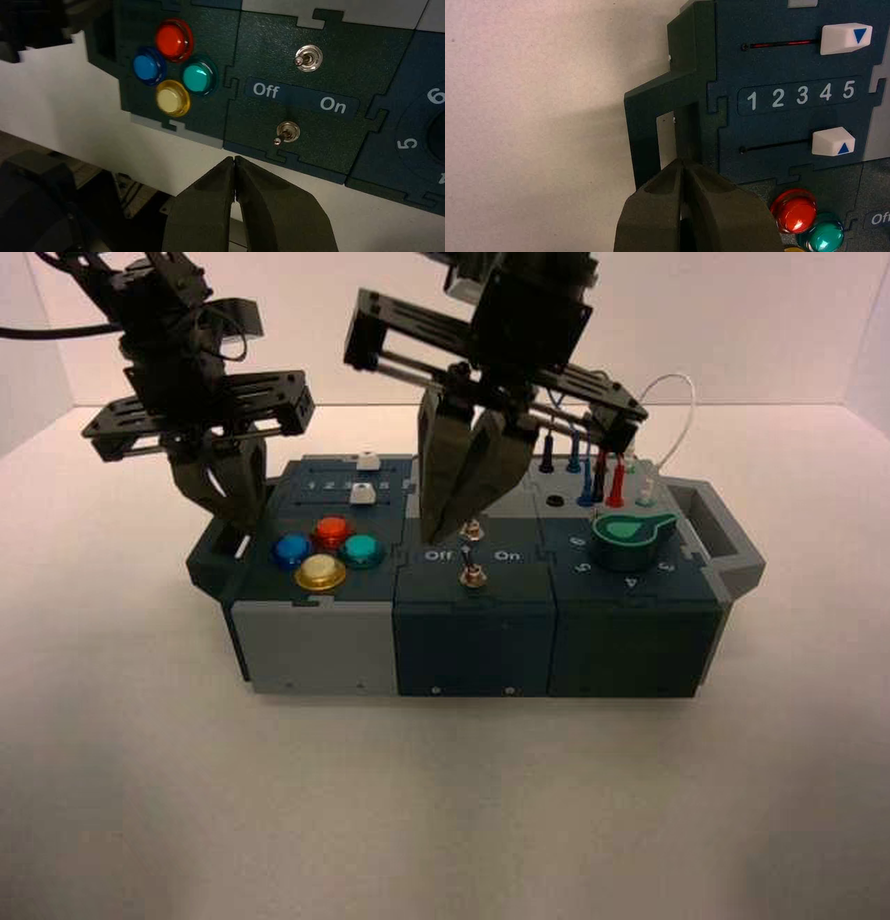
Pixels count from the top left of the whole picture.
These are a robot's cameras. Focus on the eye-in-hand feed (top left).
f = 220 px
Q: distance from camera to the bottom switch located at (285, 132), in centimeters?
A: Close to 16.7 centimeters.
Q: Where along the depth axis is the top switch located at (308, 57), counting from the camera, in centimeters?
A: Somewhere near 14.4 centimeters.
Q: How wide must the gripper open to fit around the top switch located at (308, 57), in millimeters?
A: Around 17 millimeters, I'd say.
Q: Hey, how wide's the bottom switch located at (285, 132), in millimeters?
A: Something like 18 millimeters.
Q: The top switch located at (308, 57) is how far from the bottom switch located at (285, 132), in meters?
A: Somewhere around 0.055 meters.
